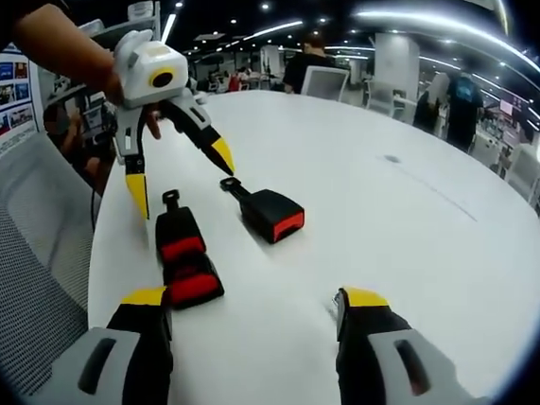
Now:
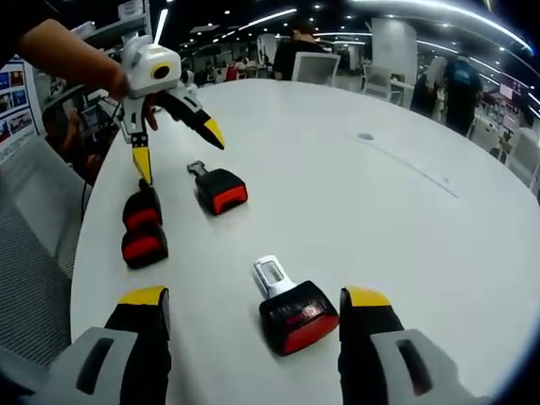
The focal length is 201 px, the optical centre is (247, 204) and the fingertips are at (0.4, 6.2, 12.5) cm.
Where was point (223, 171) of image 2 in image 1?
[272, 193]
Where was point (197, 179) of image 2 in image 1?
[239, 199]
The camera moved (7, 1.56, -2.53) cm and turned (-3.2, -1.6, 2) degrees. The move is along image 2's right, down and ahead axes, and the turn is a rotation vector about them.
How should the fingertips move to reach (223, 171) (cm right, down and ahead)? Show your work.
Same point in image 1: (272, 193)
Lens distortion: small
Without the rotation = (272, 193) rotated by (3.2, 1.6, -2) degrees = (277, 181)
Shift in x = 277 - 223 = 54 px
Pixels from centre = 277 - 247 = 30 px
Depth = (focal length * move right - pixels from centre * move ahead) / shift = (201 * 7 - 30 * (-2.53)) / 54 = (1407 - (-75.9)) / 54 = 1482.9 / 54 = 27.5 cm
Right of the camera = (x - centre x) * depth / focal length = (223 - 247) * 27.5 / 201 = -3.3 cm
Down from the camera = (y - centre y) * depth / focal length = (171 - 204) * 27.5 / 201 = -4.5 cm
Offset = (right, down, depth) - fingertips = (-3.3, -4.5, 27.5) - (0.4, 6.2, 12.5) = (-3.7, -10.7, 15.0) cm
Between the fingers? no
